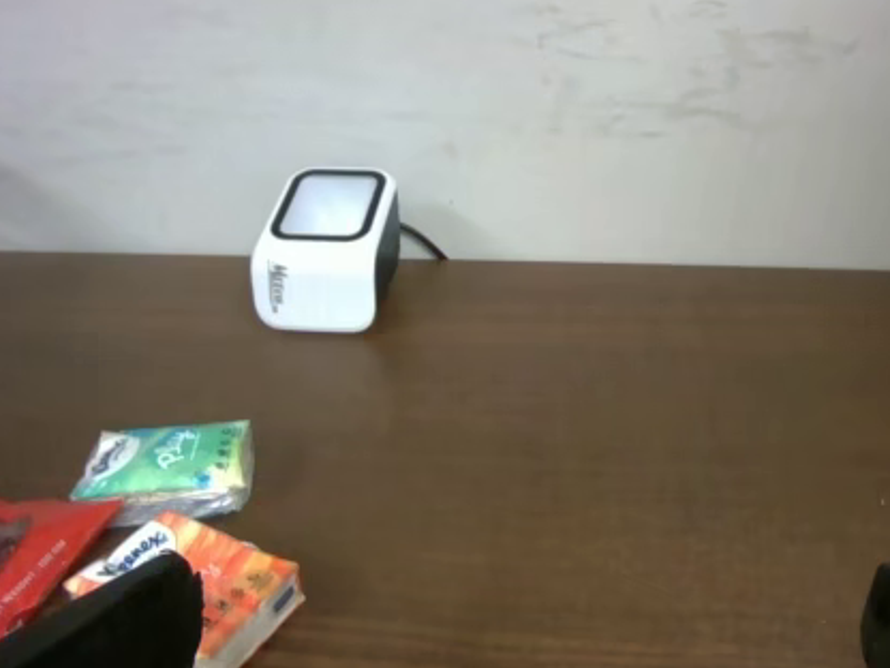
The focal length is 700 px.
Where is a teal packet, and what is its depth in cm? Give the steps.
Position in the image: (180, 467)
Edge pixels: (80, 480), (251, 468)
Span in the image = sqrt((251 - 80)**2 + (480 - 468)**2) = 171 px
Real span ~ 7.9 cm
Distance = focal length * real span / span in the image = 700 * 7.9 / 171 = 32.3 cm
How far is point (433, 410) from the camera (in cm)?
42.4
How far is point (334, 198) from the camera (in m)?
0.530
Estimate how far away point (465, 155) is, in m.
0.590
